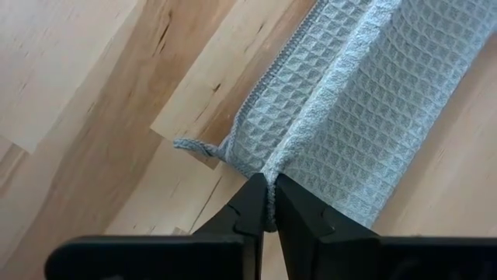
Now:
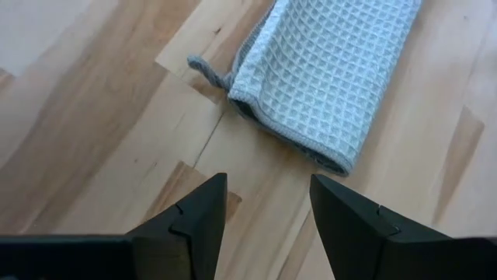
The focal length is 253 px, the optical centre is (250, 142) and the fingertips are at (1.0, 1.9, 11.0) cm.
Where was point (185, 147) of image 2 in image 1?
[181, 212]
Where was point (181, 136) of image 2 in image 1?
[178, 201]
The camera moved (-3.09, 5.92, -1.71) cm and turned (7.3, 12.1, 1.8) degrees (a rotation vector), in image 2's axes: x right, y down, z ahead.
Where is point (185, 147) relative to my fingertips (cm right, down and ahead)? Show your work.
Match in image 1: (181, 212)
Lens distortion: small
Corrected for the turn = (181, 212) rotated by (-7.3, -12.1, -1.8) degrees = (117, 260)
Shift in y = 260 − 147 = 113 px
Pixels from centre = 260 − 142 = 118 px
Depth = (focal length × move down − pixels from centre × move ahead) / shift = (253 × 5.92 − 118 × (-1.71)) / 113 = (1497.76 − (-201.78)) / 113 = 1699.54 / 113 = 15.0 cm
Right of the camera = (x − centre x) × depth / focal length = (185 − 250) × 15.0 / 253 = -3.9 cm
Down from the camera = (y − centre y) × depth / focal length = (147 − 142) × 15.0 / 253 = 0.3 cm
From the fingertips = (right, down, depth) − fingertips = (-3.9, 0.3, 15.0) − (1.0, 1.9, 11.0) = (-4.9, -1.6, 4.0) cm
Between the fingers? no
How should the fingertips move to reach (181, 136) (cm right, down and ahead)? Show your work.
Match in image 1: (178, 201)
Lens distortion: small
Corrected for the turn = (178, 201) rotated by (-7.3, -12.1, -1.8) degrees = (114, 247)
Shift in y = 247 − 136 = 111 px
Pixels from centre = 247 − 142 = 105 px
Depth = (focal length × move down − pixels from centre × move ahead) / shift = (253 × 5.92 − 105 × (-1.71)) / 111 = (1497.76 − (-179.55)) / 111 = 1677.31 / 111 = 15.1 cm
Right of the camera = (x − centre x) × depth / focal length = (181 − 250) × 15.1 / 253 = -4.1 cm
Down from the camera = (y − centre y) × depth / focal length = (136 − 142) × 15.1 / 253 = -0.4 cm
From the fingertips = (right, down, depth) − fingertips = (-4.1, -0.4, 15.1) − (1.0, 1.9, 11.0) = (-5.1, -2.3, 4.1) cm
Between the fingers? no
